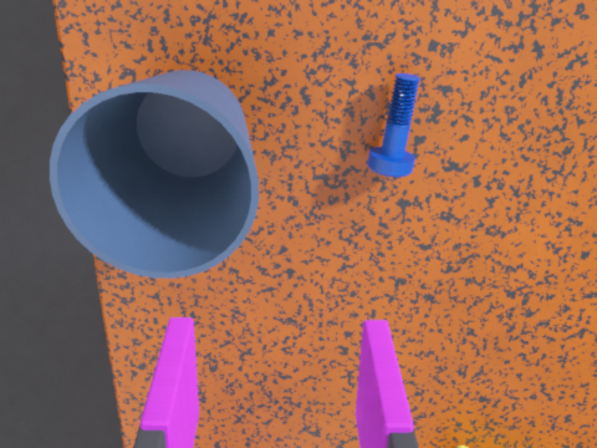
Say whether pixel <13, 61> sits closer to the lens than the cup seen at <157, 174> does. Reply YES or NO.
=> NO
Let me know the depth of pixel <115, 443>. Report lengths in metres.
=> 1.410 m
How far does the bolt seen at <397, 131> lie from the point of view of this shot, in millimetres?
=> 298 mm
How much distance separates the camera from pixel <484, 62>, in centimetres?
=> 30.1 cm
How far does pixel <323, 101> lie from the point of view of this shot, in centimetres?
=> 31.0 cm
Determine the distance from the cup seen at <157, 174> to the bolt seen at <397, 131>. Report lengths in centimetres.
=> 12.2 cm
